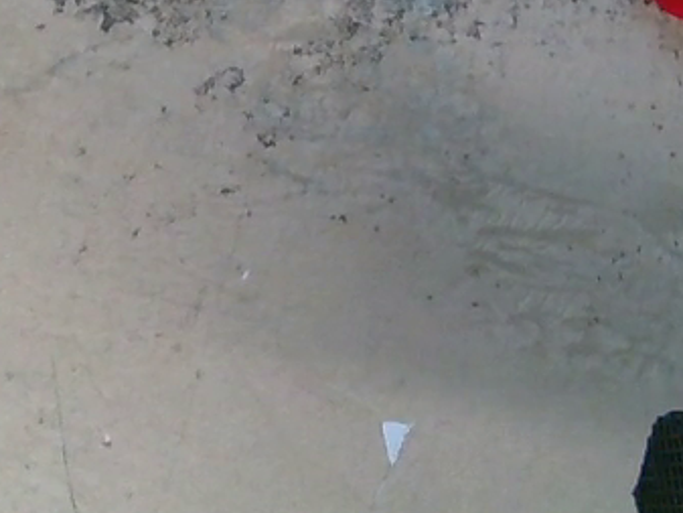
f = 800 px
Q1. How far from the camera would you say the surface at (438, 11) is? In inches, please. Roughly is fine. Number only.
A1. 13

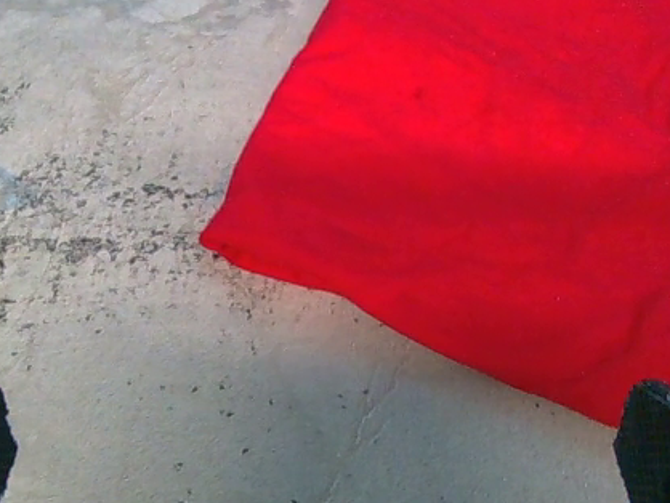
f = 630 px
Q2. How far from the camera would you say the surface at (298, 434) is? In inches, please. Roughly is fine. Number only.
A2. 7

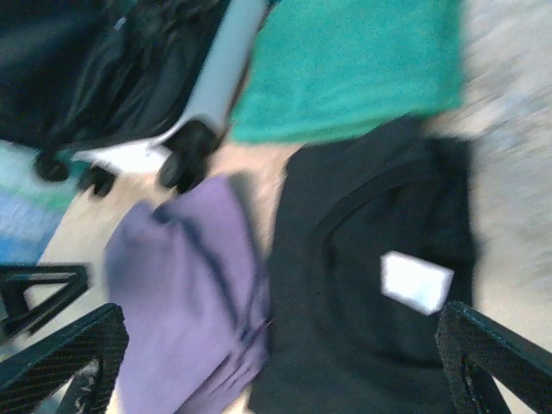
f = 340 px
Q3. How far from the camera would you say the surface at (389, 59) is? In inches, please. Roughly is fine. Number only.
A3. 14

